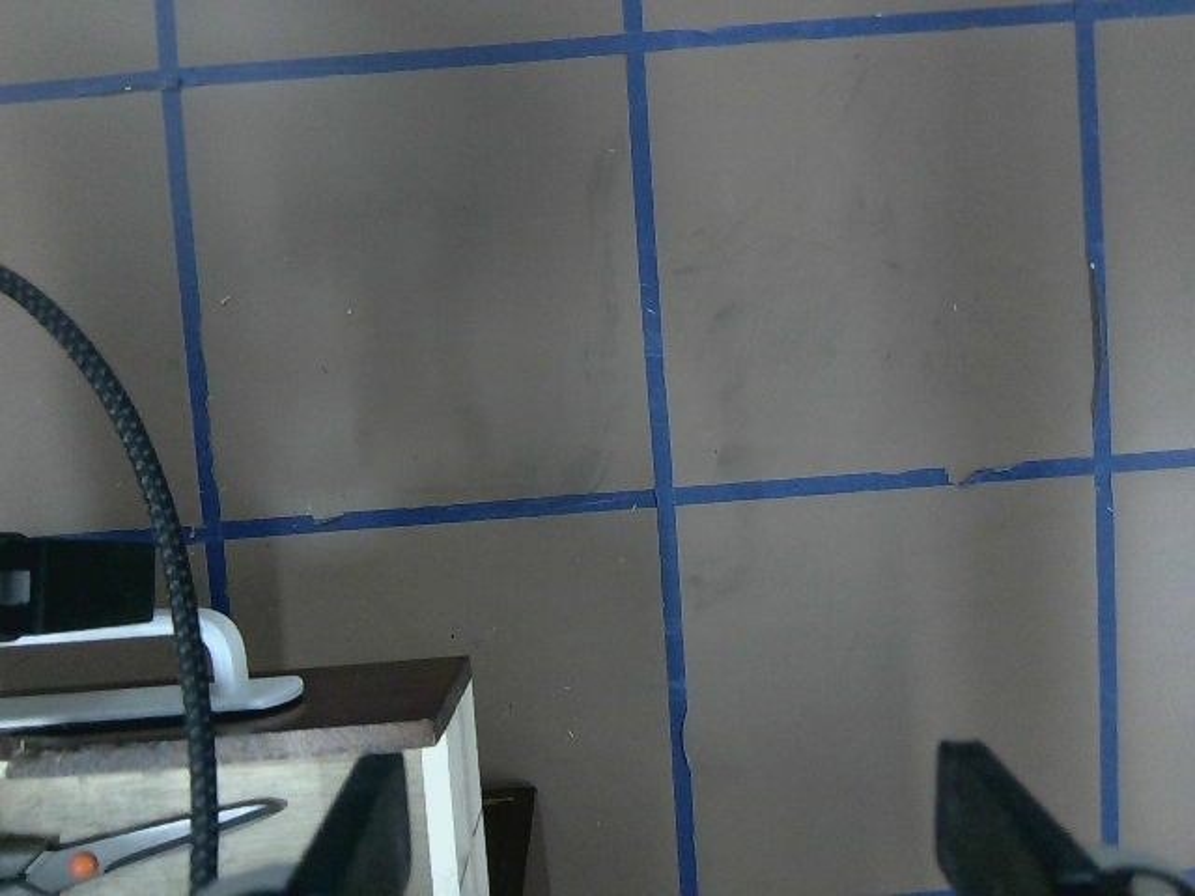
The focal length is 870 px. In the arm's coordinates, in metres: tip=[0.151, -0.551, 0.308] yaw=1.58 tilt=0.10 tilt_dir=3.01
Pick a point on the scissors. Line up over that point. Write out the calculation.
Scissors: pixel (34, 863)
Spot straight below the gripper: (621, 552)
Offset right in the picture ≈ -0.240 m
Offset up in the picture ≈ -0.105 m
Picture right, in the arm's axes = (cos(yaw), sin(yaw)) = (cos(1.58), sin(1.58)) = (-0.009, 1.000)
Picture up, in the arm's axes = (-sin(yaw), cos(yaw)) = (-1.000, -0.009)
Move = offset right · picture right + offset up · picture up = -0.240 · (-0.009, 1.000) + (-0.105) · (-1.000, -0.009) = (0.107, -0.239) m
Target = tip + move = (0.151, -0.551) + (0.107, -0.239) = (0.258, -0.790) m
Distance to move = √(0.107² + (-0.239)²) = 0.262 m
Lined up to begin with (within 0.02 m)? 0.262 ≥ 0.02, so no
